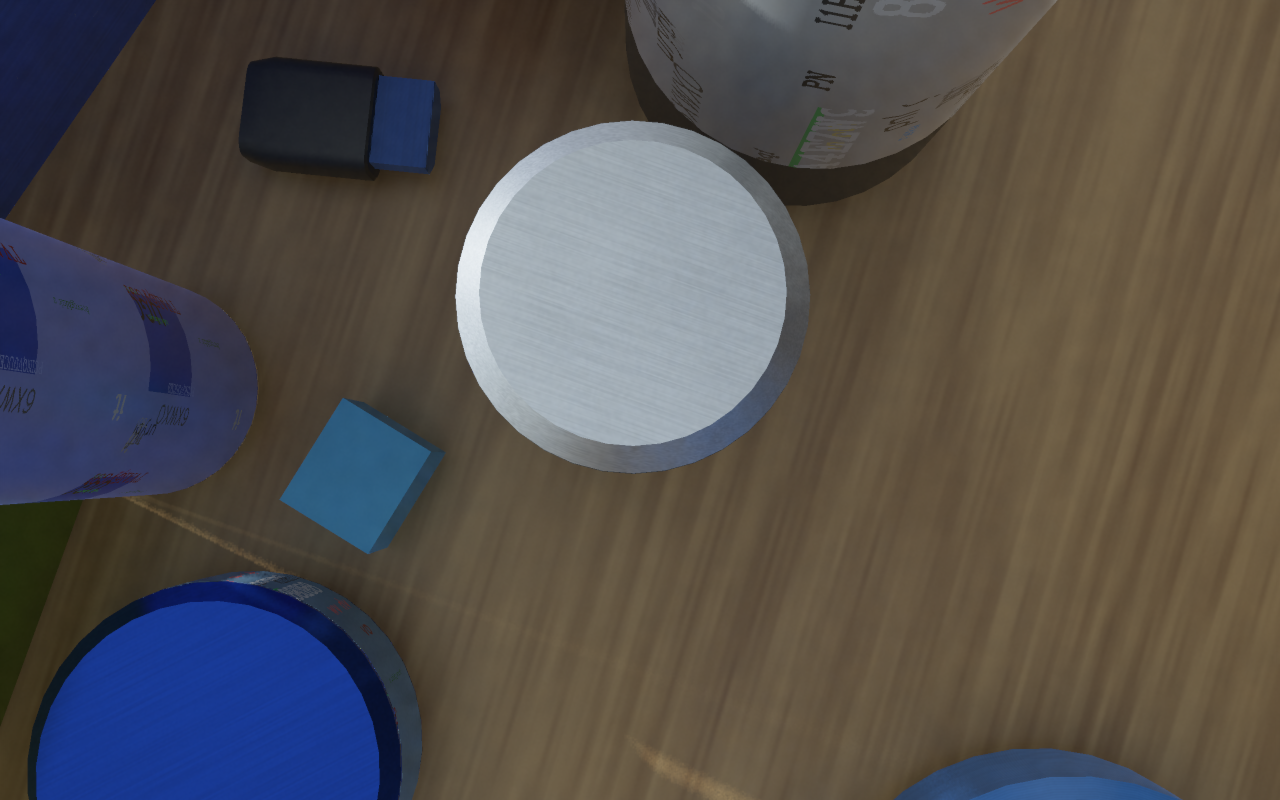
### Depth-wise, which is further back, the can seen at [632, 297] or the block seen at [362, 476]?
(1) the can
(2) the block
2

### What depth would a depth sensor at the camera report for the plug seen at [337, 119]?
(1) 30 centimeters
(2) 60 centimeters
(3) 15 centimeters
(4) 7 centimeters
1

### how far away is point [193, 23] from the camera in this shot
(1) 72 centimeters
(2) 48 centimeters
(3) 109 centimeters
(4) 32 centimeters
4

